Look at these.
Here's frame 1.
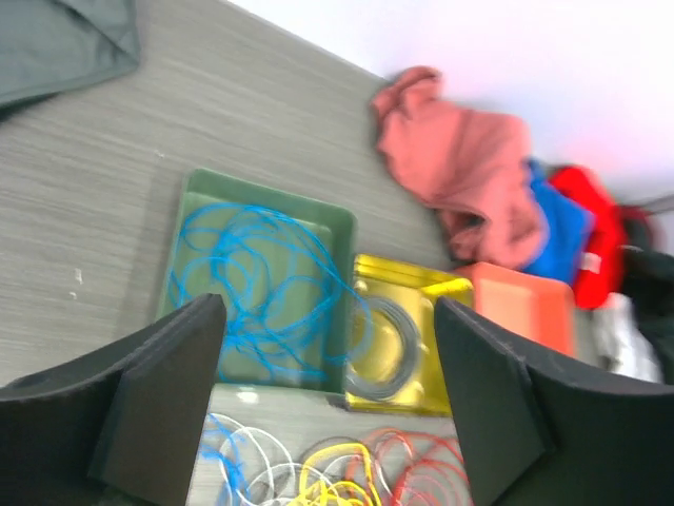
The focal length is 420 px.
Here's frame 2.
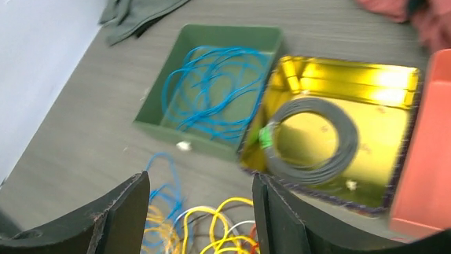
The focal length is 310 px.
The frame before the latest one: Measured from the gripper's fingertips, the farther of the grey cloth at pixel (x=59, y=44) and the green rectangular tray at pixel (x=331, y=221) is the grey cloth.
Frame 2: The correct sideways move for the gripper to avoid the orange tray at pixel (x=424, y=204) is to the left.
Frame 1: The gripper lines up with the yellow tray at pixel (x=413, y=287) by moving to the right.
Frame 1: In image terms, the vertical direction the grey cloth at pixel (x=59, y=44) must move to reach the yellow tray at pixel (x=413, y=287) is down.
